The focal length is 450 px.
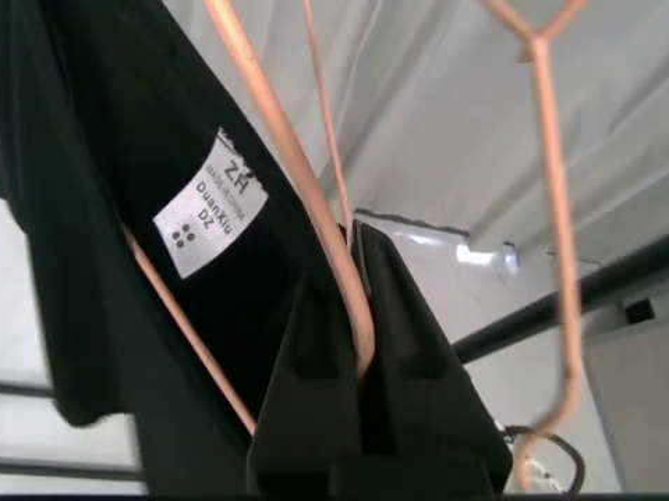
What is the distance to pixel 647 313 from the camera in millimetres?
1516

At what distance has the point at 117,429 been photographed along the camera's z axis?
928 millimetres

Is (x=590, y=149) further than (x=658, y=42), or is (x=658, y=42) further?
(x=590, y=149)

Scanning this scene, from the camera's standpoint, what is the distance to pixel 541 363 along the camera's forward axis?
4.604 feet

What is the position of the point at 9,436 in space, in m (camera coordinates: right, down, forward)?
(-0.643, 0.368, 0.853)

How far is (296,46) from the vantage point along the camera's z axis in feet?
3.006

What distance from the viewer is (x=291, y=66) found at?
0.959 m

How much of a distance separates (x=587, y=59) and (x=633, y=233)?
790mm

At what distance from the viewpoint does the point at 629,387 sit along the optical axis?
1.332 m

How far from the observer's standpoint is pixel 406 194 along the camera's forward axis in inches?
52.38

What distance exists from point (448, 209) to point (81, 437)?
1126mm

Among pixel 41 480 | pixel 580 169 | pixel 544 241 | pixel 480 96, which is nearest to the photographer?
pixel 41 480

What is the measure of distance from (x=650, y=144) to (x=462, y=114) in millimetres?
458

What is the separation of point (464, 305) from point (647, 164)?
0.591 metres

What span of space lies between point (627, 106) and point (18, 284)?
1.408 meters

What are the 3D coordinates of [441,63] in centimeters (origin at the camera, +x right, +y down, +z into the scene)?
(20.8, -36.8, 89.9)

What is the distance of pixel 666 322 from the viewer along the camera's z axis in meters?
1.280

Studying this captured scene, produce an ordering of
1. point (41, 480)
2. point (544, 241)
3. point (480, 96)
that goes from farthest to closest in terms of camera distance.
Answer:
point (544, 241) → point (480, 96) → point (41, 480)

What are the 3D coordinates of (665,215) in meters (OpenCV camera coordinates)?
(0.992, -0.107, 1.403)

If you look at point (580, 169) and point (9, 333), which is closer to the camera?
point (9, 333)

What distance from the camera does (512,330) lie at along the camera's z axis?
1.126 feet

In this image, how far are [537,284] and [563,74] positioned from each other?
0.780 metres

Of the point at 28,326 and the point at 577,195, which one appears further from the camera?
the point at 577,195
